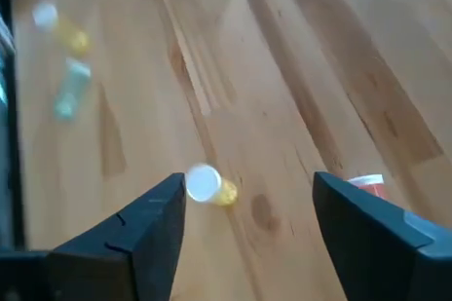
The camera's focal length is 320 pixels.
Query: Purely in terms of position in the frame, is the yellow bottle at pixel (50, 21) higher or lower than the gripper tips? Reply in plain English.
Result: In the frame, the yellow bottle at pixel (50, 21) appears higher than the gripper tips.
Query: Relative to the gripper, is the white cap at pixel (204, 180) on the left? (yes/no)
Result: yes
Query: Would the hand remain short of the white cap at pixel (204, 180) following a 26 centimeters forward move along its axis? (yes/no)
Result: no
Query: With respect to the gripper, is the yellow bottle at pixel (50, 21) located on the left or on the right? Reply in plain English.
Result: To line up with the yellow bottle at pixel (50, 21), the gripper must shift left.
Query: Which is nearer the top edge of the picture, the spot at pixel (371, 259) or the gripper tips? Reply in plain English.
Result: The gripper tips are nearer the top of the picture than the spot at pixel (371, 259).
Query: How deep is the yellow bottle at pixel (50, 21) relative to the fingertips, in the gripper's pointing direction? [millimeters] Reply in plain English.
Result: Along the tool axis, the yellow bottle at pixel (50, 21) sits beyond the tool tip by 271 millimeters.
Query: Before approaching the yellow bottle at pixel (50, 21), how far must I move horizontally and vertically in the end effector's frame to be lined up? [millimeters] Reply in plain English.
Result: Aligning the claw with the yellow bottle at pixel (50, 21) in the end effector's frame takes 205 millimeters to the left and 46 millimeters up.
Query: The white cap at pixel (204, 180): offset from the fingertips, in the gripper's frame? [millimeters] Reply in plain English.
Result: Using the gripper's own axes, the move from the fingertips to the white cap at pixel (204, 180) is 26 millimeters to the left, 61 millimeters down and 109 millimeters forward.
